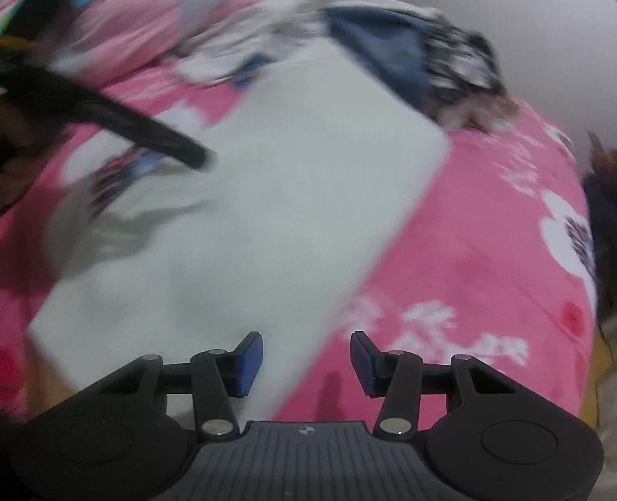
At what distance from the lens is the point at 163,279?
0.194m

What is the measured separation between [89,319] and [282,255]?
14.7cm

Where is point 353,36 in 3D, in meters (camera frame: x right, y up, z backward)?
(0.070, 0.339, -0.390)

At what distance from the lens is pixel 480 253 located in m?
0.272

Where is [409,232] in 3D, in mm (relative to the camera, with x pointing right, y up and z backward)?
(94, 17, -273)

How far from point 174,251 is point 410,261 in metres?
0.189

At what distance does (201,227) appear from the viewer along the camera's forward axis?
0.730 ft

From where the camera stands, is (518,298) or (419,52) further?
(419,52)

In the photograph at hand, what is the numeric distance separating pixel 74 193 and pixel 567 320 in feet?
1.753

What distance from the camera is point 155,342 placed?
6.67 inches

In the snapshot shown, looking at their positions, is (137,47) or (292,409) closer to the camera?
(292,409)

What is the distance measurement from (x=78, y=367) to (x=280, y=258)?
0.161 metres

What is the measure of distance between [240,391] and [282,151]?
22.4cm

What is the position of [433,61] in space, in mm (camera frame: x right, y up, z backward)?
(195, 299, -381)

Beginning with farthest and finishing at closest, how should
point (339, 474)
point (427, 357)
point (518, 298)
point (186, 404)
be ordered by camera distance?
point (518, 298), point (427, 357), point (186, 404), point (339, 474)

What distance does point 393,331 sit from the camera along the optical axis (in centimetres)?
20.8

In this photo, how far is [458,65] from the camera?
383 millimetres

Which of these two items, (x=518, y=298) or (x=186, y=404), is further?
(x=518, y=298)

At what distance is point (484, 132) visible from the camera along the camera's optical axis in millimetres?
471

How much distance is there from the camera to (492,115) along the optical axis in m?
0.450

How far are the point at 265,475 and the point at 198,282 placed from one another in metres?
0.171

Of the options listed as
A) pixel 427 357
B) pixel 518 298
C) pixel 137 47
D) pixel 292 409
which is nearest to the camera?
pixel 292 409

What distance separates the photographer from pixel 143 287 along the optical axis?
0.188m
